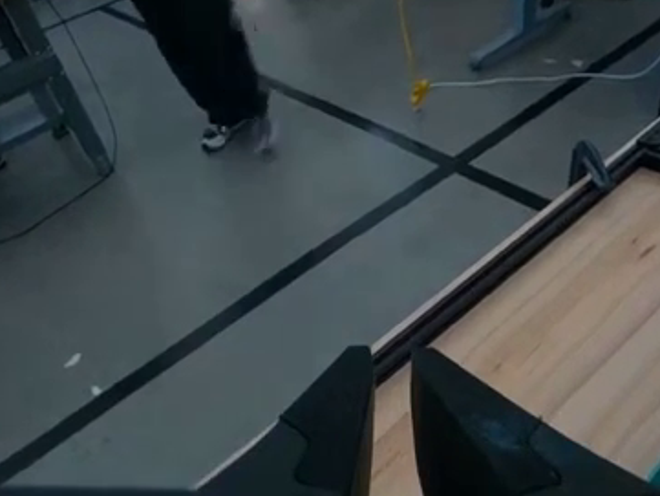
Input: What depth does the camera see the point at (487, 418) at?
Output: About 75 millimeters.
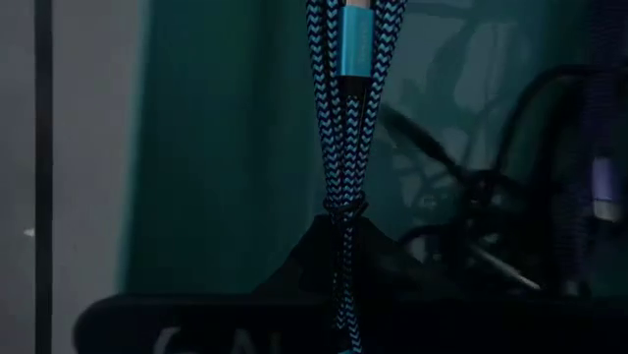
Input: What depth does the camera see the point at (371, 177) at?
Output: About 164 millimeters.
